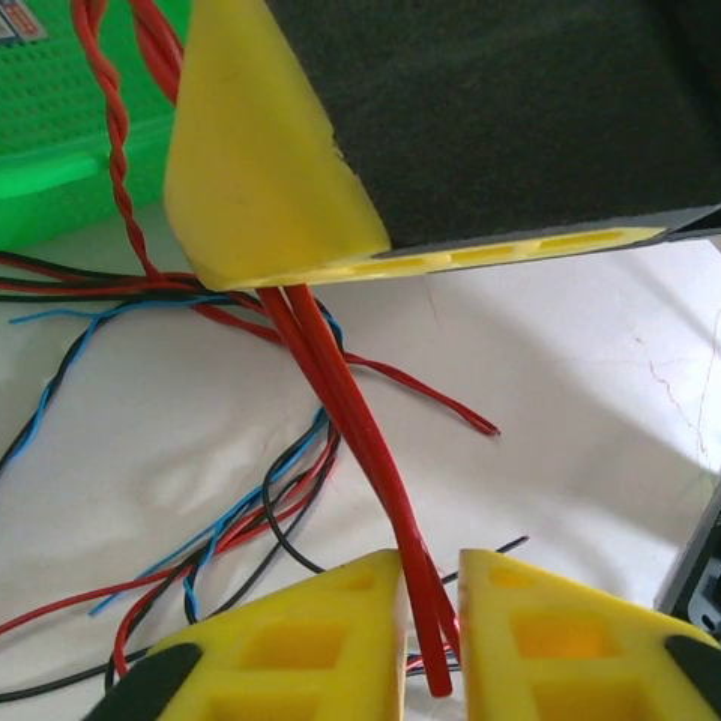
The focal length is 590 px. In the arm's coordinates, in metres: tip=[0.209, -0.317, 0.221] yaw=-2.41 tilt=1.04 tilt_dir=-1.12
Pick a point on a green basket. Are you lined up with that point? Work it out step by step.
Green basket: pixel (20, 173)
Spot straight below the gripper: (432, 579)
Gap right in the image ≈ -0.112 m
Gap up in the image ≈ 0.146 m
Image right, in the arm's axes = (cos(yaw), sin(yaw)) = (cos(-2.41), sin(-2.41)) = (-0.744, -0.668)
Image up, in the arm's axes = (-sin(yaw), cos(yaw)) = (0.668, -0.744)
Move = gap right × image right + gap up × image up = -0.112 × (-0.744, -0.668) + 0.146 × (0.668, -0.744) = (0.181, -0.034) m
Goal = tip + move = (0.209, -0.317) + (0.181, -0.034) = (0.390, -0.351) m
Length of the move = √(0.181² + (-0.034)²) = 0.184 m
Lined up (within 0.02 m)? 0.184 ≥ 0.02, so no
